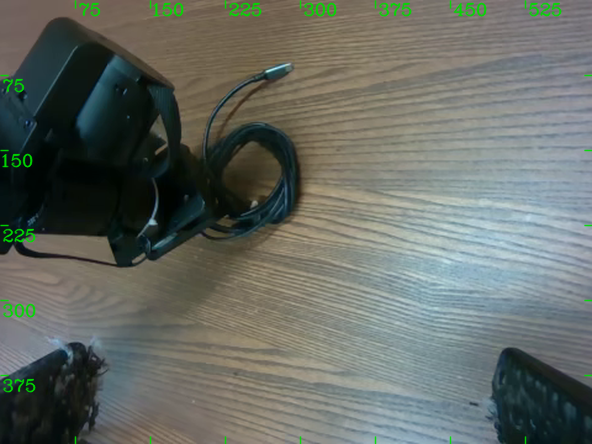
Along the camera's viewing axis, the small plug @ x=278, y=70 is 42.4 cm out.
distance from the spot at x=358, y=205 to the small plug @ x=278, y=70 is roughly 17.3 cm
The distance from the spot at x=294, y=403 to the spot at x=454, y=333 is 16.3 cm.
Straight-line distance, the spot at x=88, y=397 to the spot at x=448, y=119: 33.3 cm.
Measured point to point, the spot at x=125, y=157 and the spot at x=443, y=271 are 25.3 cm apart.
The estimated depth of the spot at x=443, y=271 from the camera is 32.7 cm.
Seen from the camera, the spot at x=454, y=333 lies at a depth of 31.8 cm.
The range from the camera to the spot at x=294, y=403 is 37.5 cm.
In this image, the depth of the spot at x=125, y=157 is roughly 24.6 cm.
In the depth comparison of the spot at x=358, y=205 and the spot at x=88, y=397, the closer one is the spot at x=88, y=397.
